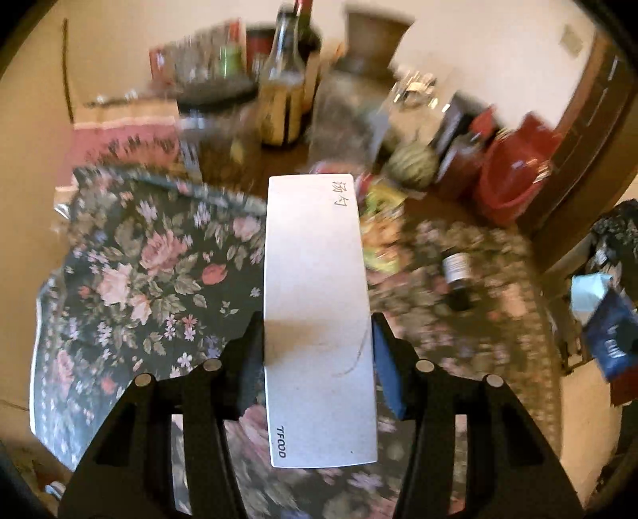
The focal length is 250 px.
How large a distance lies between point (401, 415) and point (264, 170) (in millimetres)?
332

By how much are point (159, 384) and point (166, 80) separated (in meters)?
0.591

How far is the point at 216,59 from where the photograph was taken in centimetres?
35.7

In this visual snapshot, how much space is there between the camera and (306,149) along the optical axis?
36.8 centimetres

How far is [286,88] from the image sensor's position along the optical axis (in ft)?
0.891

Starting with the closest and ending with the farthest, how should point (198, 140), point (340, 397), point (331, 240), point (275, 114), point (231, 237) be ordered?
point (340, 397)
point (331, 240)
point (198, 140)
point (231, 237)
point (275, 114)

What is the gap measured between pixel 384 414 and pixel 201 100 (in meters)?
0.332

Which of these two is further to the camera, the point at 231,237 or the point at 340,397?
the point at 231,237

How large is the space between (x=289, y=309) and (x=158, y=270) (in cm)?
20.6

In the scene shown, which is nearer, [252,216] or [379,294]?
[379,294]

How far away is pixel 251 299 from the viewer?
229 millimetres

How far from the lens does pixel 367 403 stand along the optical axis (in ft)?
0.303

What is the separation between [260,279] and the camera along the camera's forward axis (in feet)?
0.793

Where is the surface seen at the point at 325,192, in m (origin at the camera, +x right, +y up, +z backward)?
(0.003, 0.035, -0.128)

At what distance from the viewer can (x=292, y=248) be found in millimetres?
117

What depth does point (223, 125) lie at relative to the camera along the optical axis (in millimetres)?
207

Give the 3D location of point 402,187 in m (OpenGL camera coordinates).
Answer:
(0.122, 0.103, -0.334)

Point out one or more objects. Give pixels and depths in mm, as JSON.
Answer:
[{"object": "floral tablecloth", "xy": [132, 260], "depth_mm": 229}, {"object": "long flat white box", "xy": [317, 315], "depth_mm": 106}, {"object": "red bowl", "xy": [514, 180], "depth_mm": 251}, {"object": "small dark bottle", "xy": [459, 276], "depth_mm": 247}]
